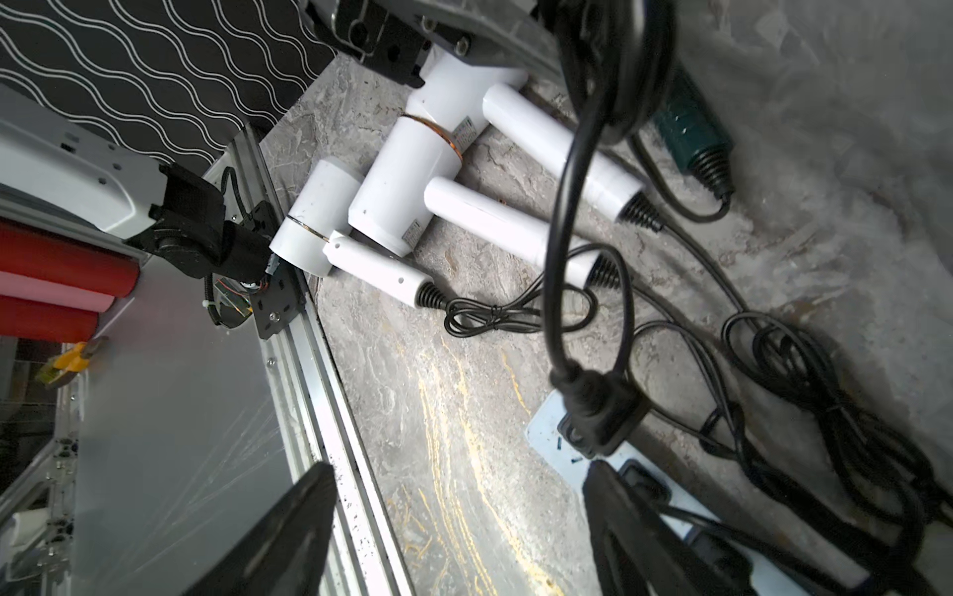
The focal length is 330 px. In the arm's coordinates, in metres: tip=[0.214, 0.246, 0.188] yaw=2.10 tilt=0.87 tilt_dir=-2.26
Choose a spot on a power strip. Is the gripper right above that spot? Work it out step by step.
Power strip: at (547, 435)
Spot straight below the gripper: (553, 443)
Offset right in the picture ≈ -0.003 m
Offset up in the picture ≈ 0.004 m
Picture right, in the arm's axes = (cos(yaw), sin(yaw)) = (cos(2.10), sin(2.10)) = (-0.505, 0.863)
Picture up, in the arm's axes = (-sin(yaw), cos(yaw)) = (-0.863, -0.505)
Move = offset right × picture right + offset up × picture up = -0.003 × (-0.505, 0.863) + 0.004 × (-0.863, -0.505) = (-0.002, -0.005) m
New position = tip + move = (0.214, 0.246) + (-0.002, -0.005) = (0.212, 0.241) m
Length of the move = √((-0.002)² + (-0.005)²) = 0.005 m
Lined up (within 0.02 m)? 0.005 < 0.02, so yes
